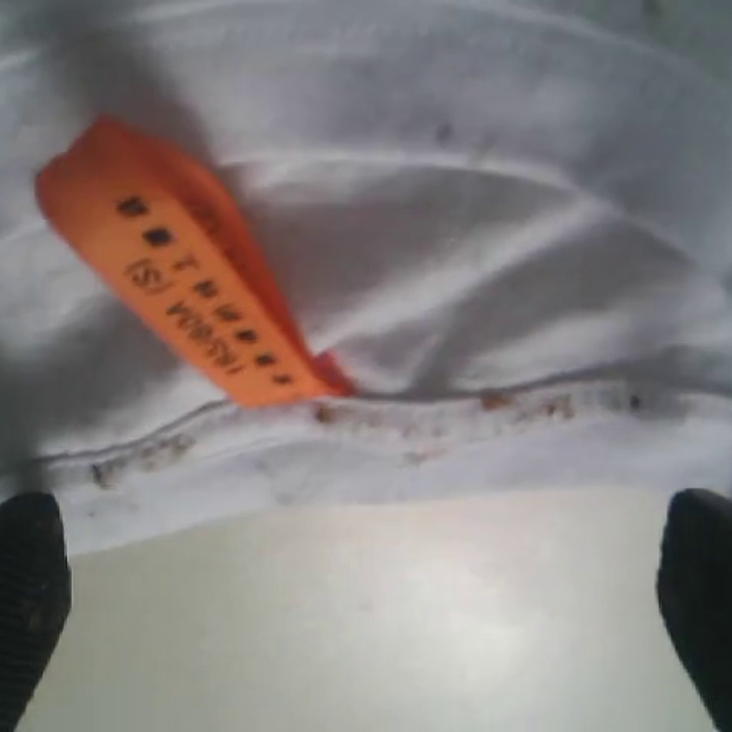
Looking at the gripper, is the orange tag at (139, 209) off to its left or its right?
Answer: Left
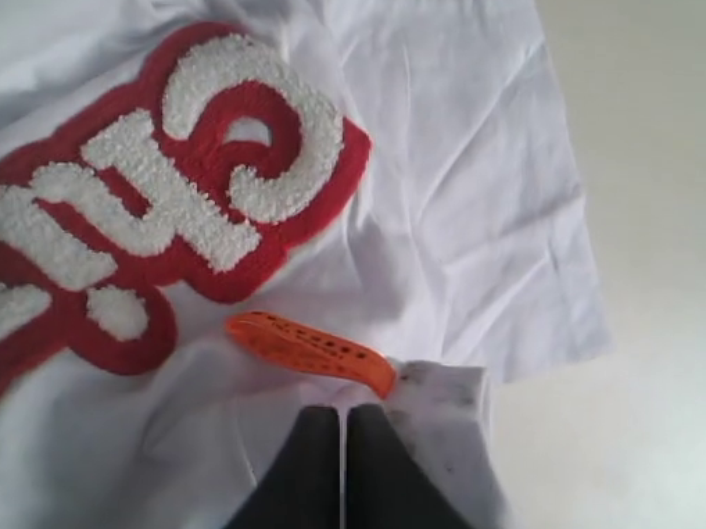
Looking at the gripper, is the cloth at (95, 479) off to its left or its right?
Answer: Left
